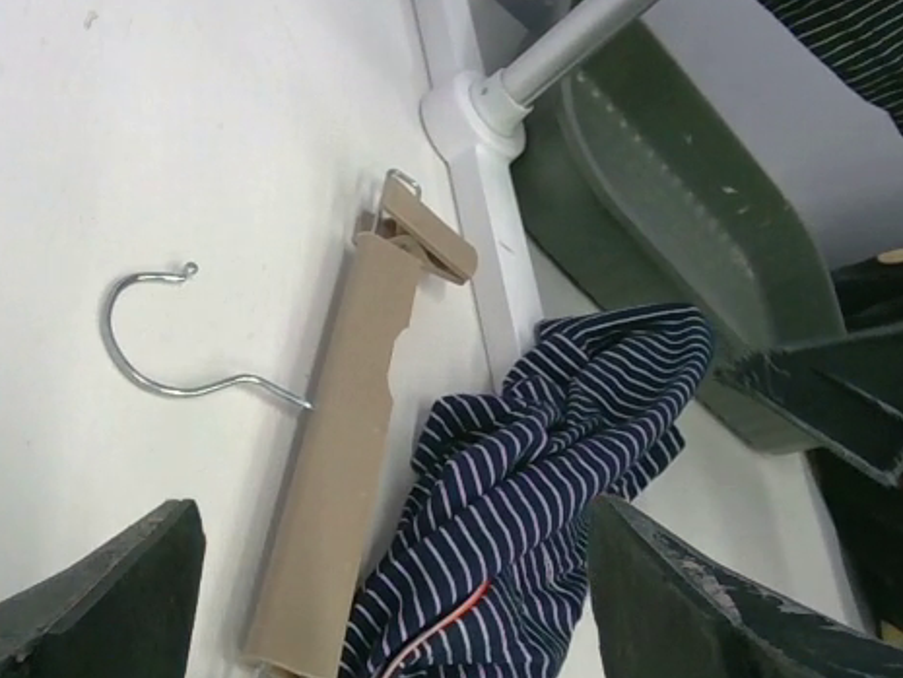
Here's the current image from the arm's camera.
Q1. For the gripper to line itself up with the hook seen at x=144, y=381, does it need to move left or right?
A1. left

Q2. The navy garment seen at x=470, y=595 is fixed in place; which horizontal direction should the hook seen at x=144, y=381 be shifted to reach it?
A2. right

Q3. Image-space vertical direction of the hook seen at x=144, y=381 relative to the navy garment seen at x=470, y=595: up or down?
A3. up

